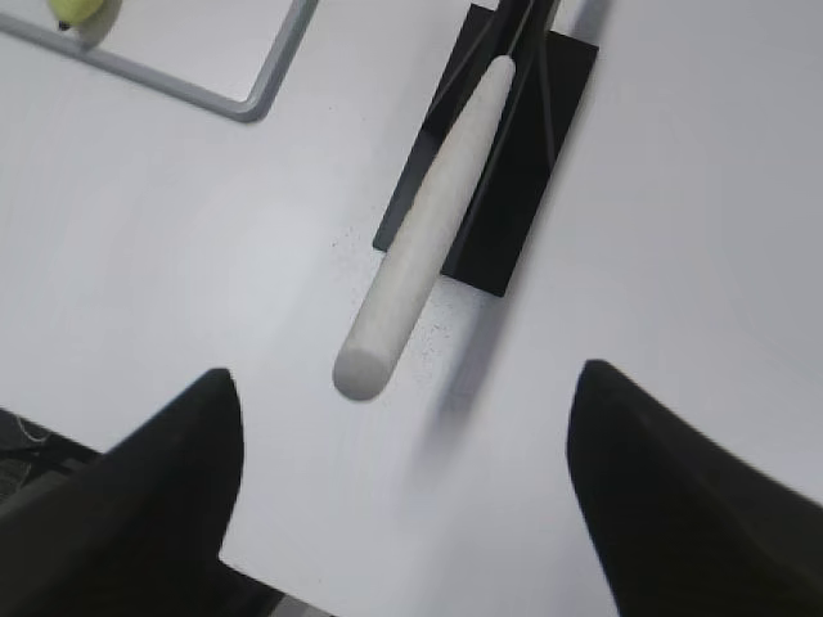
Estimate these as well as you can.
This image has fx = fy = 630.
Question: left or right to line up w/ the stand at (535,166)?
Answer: Right, that's it.

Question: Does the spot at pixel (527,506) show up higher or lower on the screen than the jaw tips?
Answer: In the image, the spot at pixel (527,506) appears lower than the jaw tips.

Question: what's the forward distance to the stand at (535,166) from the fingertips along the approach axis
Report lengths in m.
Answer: 0.243 m.

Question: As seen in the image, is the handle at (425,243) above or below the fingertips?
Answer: The handle at (425,243) appears above the fingertips in the image.

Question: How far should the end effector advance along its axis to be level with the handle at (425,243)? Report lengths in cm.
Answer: Estimated 9.1 cm.

